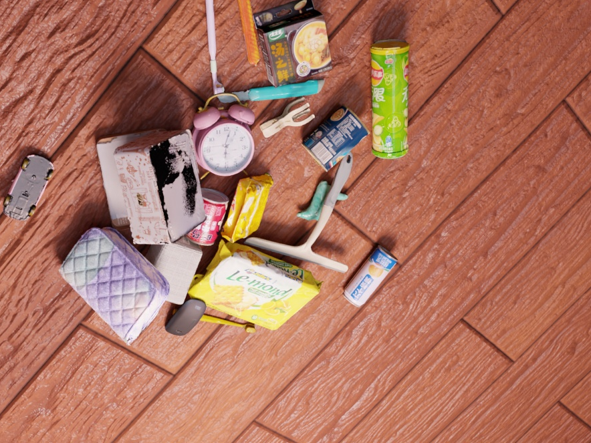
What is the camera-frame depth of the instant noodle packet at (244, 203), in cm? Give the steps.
Edge pixels: (259, 175), (235, 241)
Real size parallel to the image plane ≈ 13.4 cm
Size in pixels = √((259 - 235)² + (241 - 175)²) = 70 px
Focal length ≈ 610 px
Depth = focal length × real size / size in pixels = 610 × 13.4 / 70 = 116.8 cm
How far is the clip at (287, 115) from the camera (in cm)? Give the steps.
Edge pixels: (259, 128), (309, 104)
Real size parallel to the image plane ≈ 10.2 cm
Size in pixels = √((309 - 259)² + (128 - 104)²) = 55 px
Depth = focal length × real size / size in pixels = 610 × 10.2 / 55 = 113.1 cm
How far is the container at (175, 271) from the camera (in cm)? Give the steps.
Edge pixels: (181, 237), (181, 304)
Real size parallel to the image plane ≈ 12.7 cm
Size in pixels = 304 - 237 = 67 px
Depth = focal length × real size / size in pixels = 610 × 12.7 / 67 = 115.6 cm
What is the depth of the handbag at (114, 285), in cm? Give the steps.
Edge pixels: (77, 241), (154, 318)
Real size parallel to the image plane ≈ 19.8 cm
Size in pixels = √((154 - 77)² + (318 - 241)²) = 109 px
Depth = focal length × real size / size in pixels = 610 × 19.8 / 109 = 110.8 cm
